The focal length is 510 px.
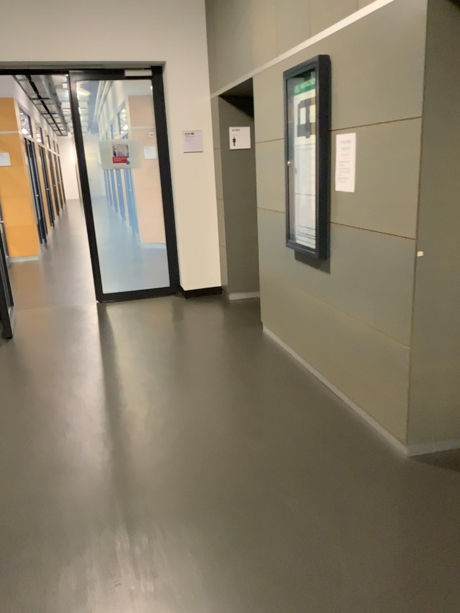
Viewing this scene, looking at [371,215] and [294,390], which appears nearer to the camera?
[371,215]

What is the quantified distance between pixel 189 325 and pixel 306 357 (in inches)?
56.8

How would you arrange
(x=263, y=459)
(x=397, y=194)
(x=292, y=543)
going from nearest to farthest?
(x=292, y=543) → (x=397, y=194) → (x=263, y=459)

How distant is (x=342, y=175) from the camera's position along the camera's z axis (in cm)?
277

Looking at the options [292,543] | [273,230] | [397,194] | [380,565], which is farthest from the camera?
[273,230]

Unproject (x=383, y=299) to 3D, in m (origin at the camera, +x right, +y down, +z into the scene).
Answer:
(0.78, 0.00, 2.55)

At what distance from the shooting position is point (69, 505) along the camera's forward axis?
2273mm

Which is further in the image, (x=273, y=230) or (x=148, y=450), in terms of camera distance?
(x=273, y=230)

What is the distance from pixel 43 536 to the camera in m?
2.09

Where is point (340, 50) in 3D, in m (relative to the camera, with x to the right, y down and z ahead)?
(0.58, -1.30, 2.64)

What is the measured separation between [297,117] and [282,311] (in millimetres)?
1453

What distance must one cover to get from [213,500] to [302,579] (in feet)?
1.84

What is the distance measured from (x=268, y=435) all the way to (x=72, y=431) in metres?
1.14

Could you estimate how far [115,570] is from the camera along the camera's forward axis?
1893 millimetres

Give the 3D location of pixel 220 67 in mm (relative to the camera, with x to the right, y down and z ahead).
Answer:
(-82, -2222, 4824)

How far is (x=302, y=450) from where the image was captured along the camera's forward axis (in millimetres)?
2611

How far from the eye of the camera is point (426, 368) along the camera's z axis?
7.73ft

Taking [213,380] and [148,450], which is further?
[213,380]

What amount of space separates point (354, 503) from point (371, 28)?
215 cm

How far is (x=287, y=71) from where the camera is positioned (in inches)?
127

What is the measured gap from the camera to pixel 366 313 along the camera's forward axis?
2729 millimetres

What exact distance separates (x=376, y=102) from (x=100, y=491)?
223 centimetres

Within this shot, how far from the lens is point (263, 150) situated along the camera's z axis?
387 centimetres
